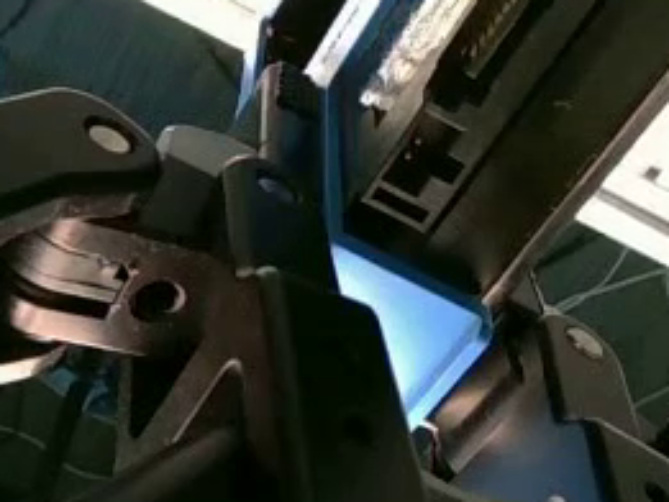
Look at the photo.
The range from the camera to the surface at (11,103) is 10.4 centimetres.
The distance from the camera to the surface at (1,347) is 10.6 centimetres.
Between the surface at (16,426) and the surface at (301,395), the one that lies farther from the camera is the surface at (16,426).
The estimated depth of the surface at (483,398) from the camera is 13.4 centimetres.
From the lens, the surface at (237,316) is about 9.7 centimetres away.
